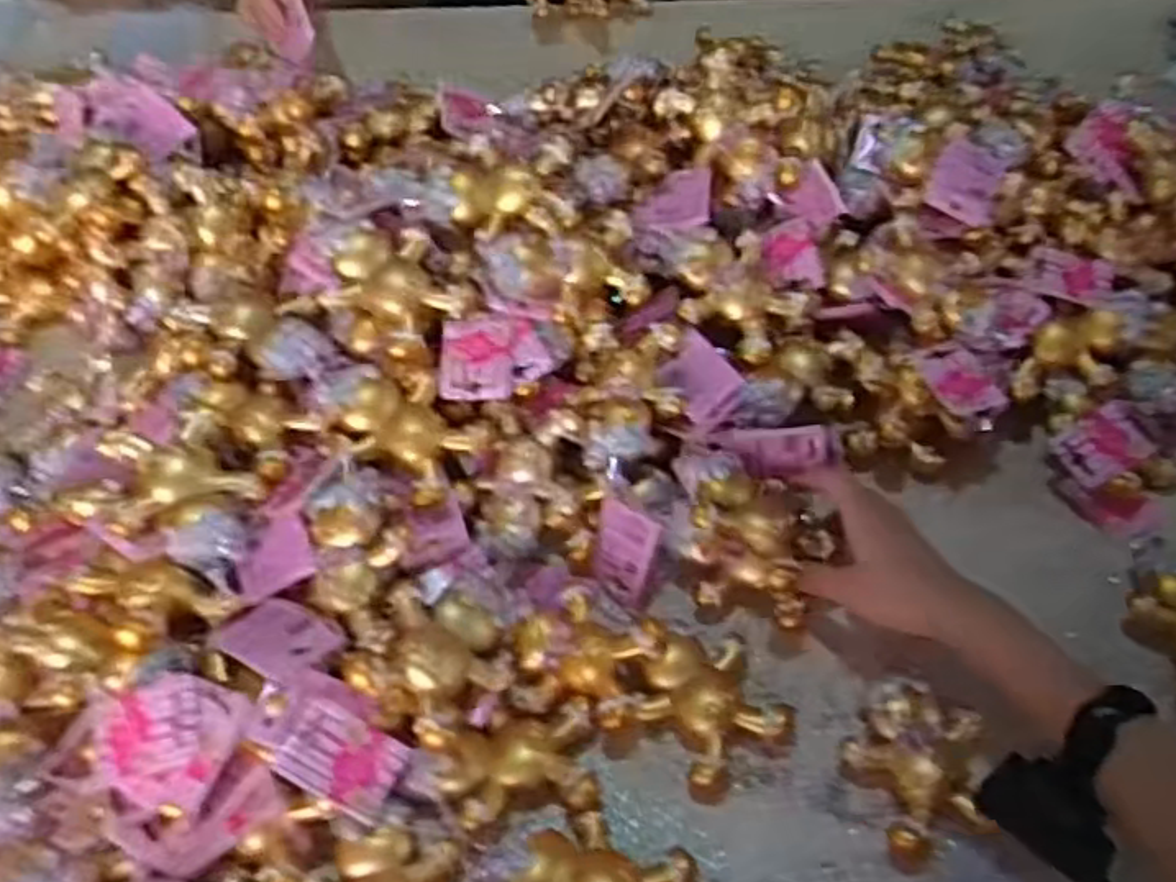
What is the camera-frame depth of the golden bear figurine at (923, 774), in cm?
58.5
